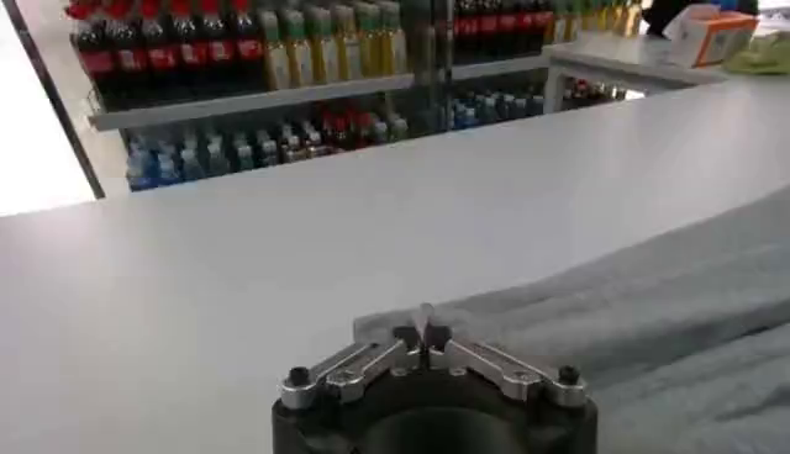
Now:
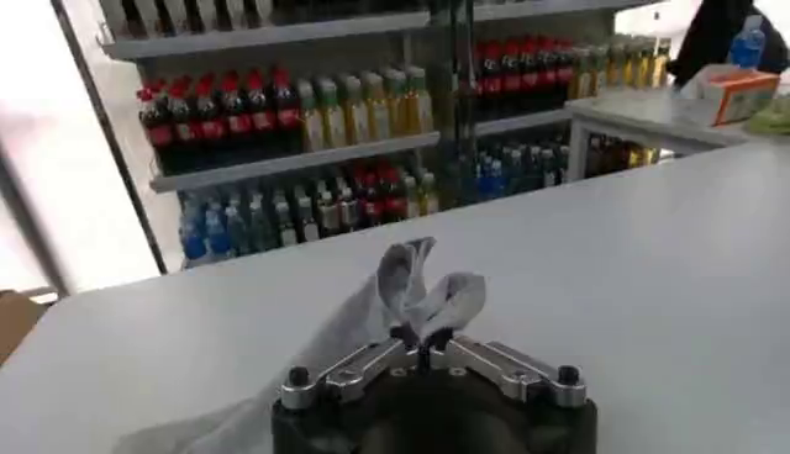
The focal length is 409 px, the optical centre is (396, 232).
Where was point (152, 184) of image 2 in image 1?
[91, 120]
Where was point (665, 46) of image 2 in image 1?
out of view
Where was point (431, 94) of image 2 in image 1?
[405, 32]
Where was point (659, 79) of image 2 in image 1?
[632, 30]
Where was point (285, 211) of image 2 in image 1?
[248, 156]
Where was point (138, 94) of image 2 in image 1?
[68, 11]
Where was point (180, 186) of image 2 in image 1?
[125, 125]
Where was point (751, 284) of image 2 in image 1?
[766, 195]
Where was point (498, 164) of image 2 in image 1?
[471, 112]
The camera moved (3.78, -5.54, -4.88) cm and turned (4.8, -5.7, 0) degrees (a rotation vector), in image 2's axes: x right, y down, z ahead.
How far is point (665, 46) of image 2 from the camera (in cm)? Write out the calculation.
In image 1: out of view, so can't triangulate
Depth by eye: about 153.0 cm
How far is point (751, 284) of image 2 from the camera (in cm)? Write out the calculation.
In image 1: (766, 195)
Lens distortion: small
Without the rotation = (766, 195) rotated by (-4.8, 5.7, 0) degrees = (846, 227)
Parallax in x = 846 - 751 = 95 px
Pixels from centre = 846 - 396 = 450 px
Depth = (focal length * move right - pixels from centre * move ahead) / parallax = (409 * 3.78 - 450 * (-4.88)) / 95 = (1546.02 - (-2196)) / 95 = 3742.02 / 95 = 39.4 cm
